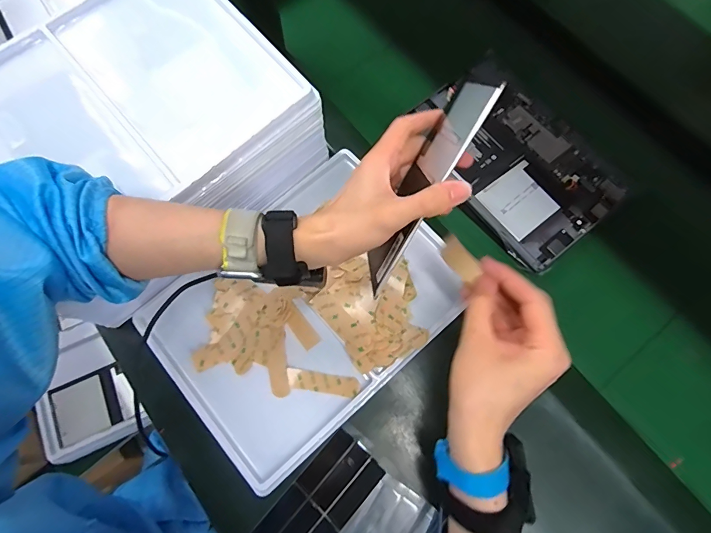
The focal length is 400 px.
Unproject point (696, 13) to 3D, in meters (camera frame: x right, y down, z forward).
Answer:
(0.593, -0.440, 0.704)

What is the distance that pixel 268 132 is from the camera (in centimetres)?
39.0

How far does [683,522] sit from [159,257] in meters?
0.53

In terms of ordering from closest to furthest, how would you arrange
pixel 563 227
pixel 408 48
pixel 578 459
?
1. pixel 578 459
2. pixel 563 227
3. pixel 408 48

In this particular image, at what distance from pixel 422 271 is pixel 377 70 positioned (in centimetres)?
34.7

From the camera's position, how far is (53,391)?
62.1cm

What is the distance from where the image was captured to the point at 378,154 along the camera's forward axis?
321 mm

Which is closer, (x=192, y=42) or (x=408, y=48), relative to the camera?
(x=192, y=42)

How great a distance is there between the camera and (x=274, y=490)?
1.340 feet

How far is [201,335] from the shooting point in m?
0.45

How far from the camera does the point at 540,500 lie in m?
0.40

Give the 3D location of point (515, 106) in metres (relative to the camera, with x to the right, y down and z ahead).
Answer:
(0.206, -0.206, 0.519)

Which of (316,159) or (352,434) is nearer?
(352,434)

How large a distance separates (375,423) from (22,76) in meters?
0.49

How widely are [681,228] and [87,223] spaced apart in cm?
71.3

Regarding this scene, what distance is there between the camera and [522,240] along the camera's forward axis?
0.47 meters

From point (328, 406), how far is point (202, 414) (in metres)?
0.13

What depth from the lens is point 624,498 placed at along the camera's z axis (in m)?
0.40

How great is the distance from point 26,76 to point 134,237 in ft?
0.77

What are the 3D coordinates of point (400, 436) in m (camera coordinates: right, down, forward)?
(0.047, 0.178, 0.422)

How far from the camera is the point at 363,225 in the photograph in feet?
0.97

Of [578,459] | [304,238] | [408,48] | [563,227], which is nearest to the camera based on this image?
[304,238]
